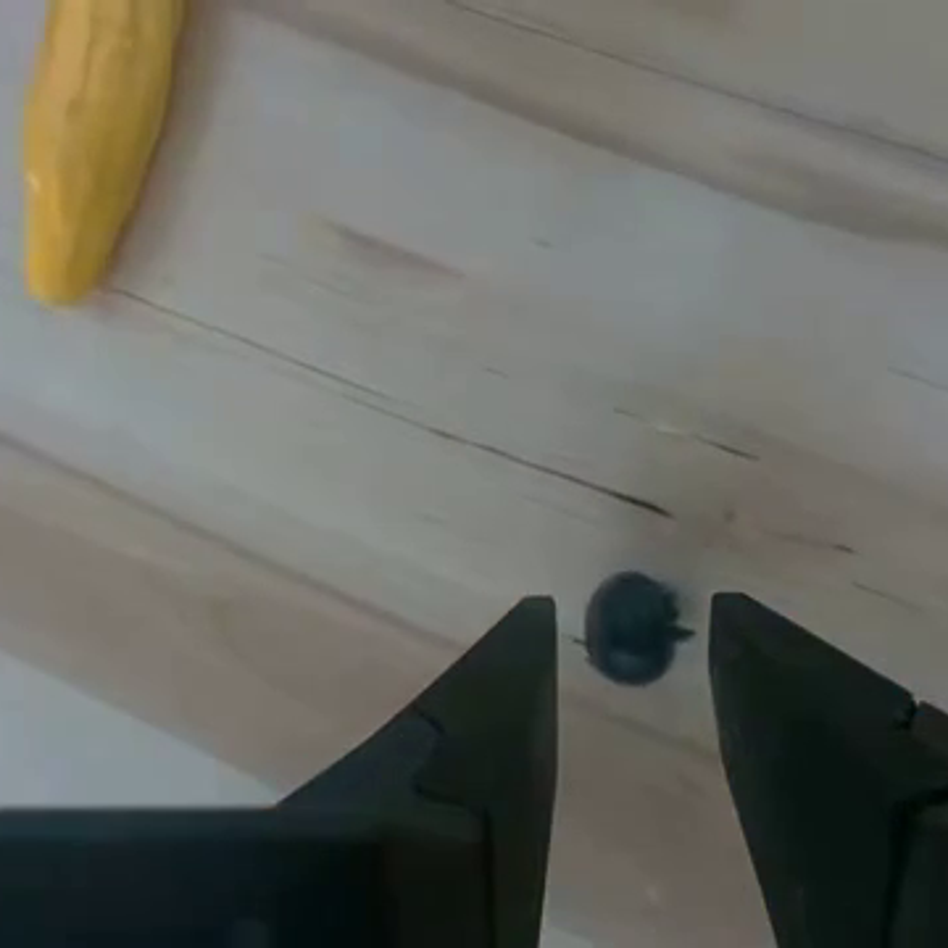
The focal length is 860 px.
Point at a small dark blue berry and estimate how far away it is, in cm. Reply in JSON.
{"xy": [628, 628], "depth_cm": 12.1}
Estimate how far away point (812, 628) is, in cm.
12.1
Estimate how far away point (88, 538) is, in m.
0.14
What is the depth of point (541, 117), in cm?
12.2
